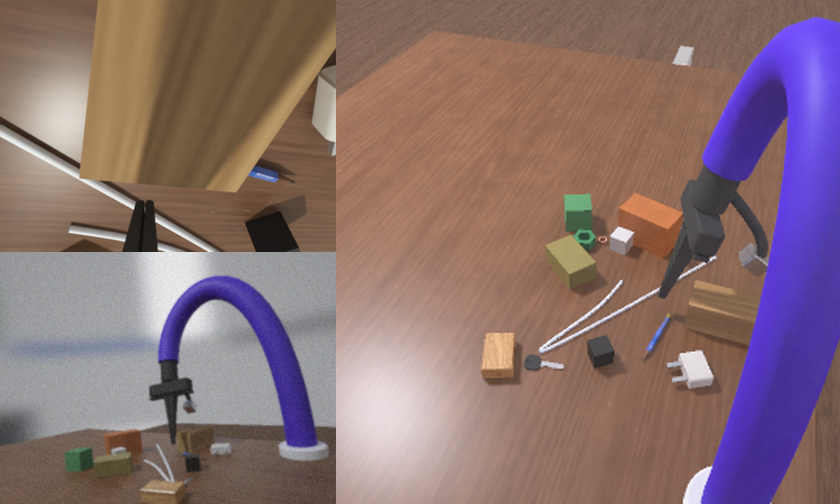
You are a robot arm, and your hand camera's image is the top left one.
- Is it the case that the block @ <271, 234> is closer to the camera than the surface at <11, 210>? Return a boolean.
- false
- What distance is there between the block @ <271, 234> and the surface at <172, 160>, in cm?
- The distance from the block @ <271, 234> to the surface at <172, 160> is 14.4cm.
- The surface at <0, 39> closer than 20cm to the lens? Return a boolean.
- true
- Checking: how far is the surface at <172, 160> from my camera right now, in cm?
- Relative to the camera, the surface at <172, 160> sits at a depth of 7.0cm.
